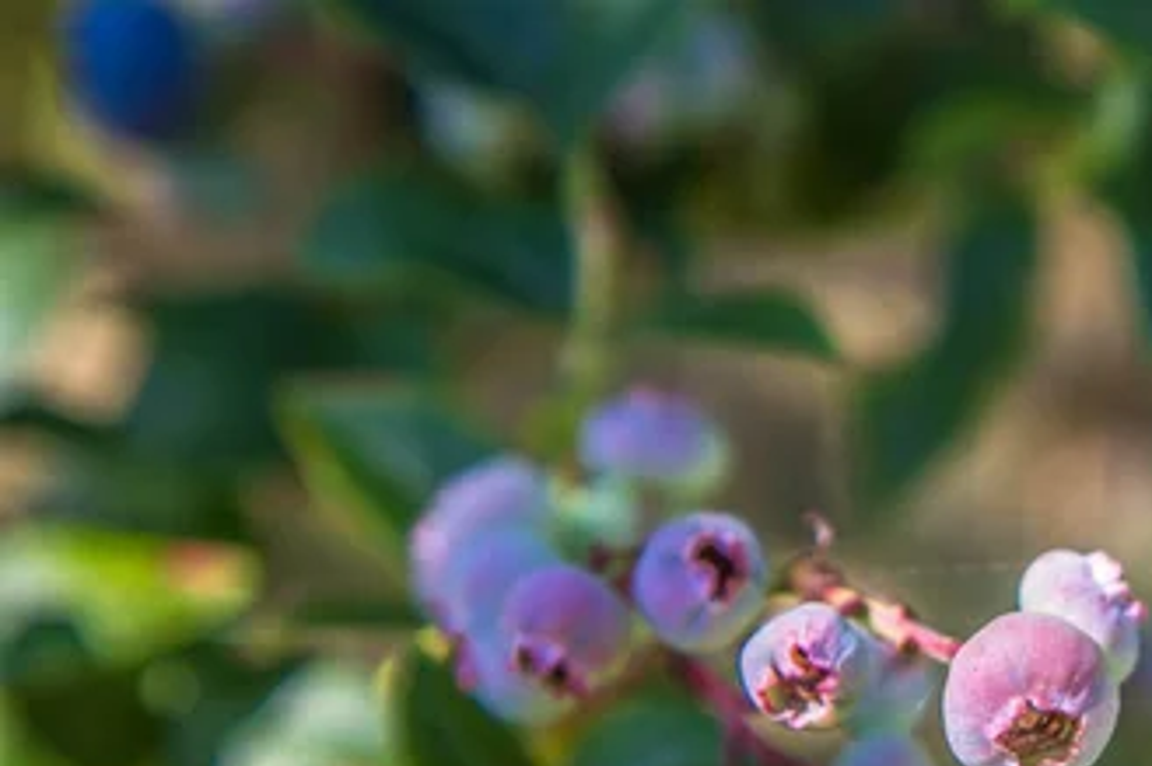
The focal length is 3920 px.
What is the distance between the camera and the unripe blueberry at <1027, 701> (cm)? Number only.
Answer:
24.1
Find the depth of the reddish stem at <866, 610>. Give it in cm. Number only.
Answer:
25.9
